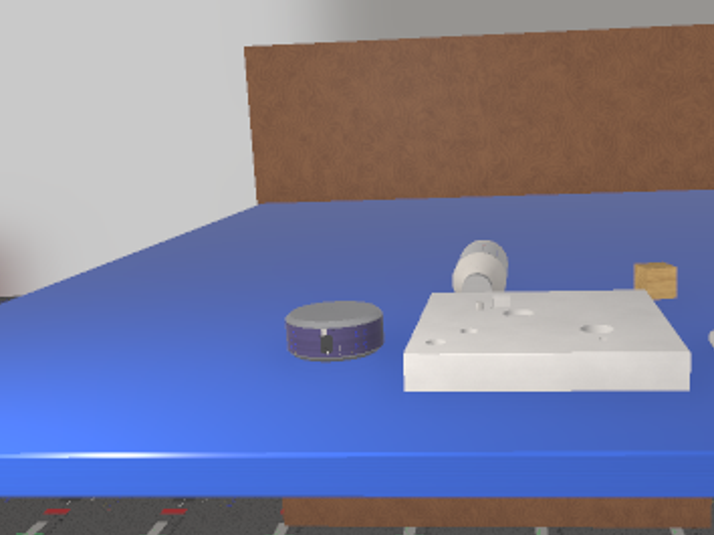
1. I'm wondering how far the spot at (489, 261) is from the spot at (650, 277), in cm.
17.2 centimetres
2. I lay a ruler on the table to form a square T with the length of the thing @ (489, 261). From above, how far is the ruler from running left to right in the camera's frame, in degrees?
12 degrees
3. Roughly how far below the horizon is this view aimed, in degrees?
10 degrees
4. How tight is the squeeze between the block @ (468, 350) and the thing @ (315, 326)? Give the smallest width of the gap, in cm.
3.4 centimetres
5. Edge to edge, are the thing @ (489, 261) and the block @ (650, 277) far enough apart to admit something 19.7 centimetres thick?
no
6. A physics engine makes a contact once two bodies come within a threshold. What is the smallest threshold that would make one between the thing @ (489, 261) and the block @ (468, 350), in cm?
1.2 centimetres
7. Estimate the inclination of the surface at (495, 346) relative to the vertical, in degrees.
88 degrees
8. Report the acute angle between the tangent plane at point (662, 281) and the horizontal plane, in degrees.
90 degrees
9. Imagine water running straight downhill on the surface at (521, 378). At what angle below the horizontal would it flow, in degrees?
90 degrees
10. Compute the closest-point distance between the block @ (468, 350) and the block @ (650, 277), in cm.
8.0 centimetres
